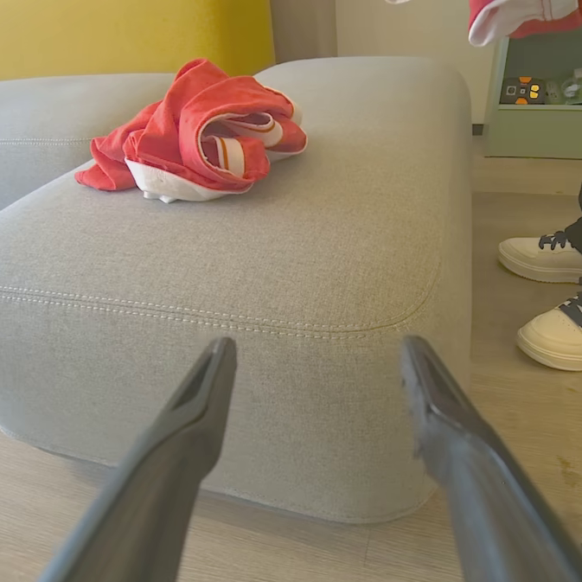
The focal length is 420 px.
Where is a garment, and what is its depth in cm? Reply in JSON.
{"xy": [196, 148], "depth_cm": 36.5}
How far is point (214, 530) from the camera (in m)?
0.520
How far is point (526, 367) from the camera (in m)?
0.707
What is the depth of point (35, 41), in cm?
114.4
